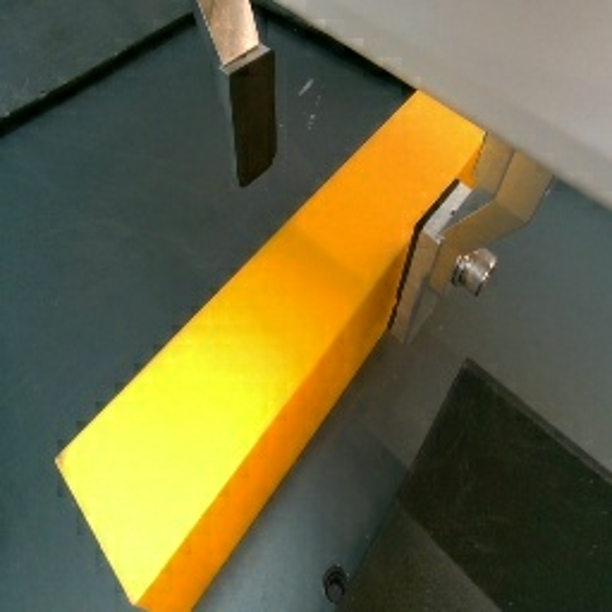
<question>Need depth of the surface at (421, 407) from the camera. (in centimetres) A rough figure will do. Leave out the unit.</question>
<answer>14</answer>
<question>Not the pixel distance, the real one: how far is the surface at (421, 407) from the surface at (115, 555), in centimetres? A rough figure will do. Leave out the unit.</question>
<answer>11</answer>
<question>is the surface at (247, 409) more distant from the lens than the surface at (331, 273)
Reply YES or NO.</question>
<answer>NO</answer>
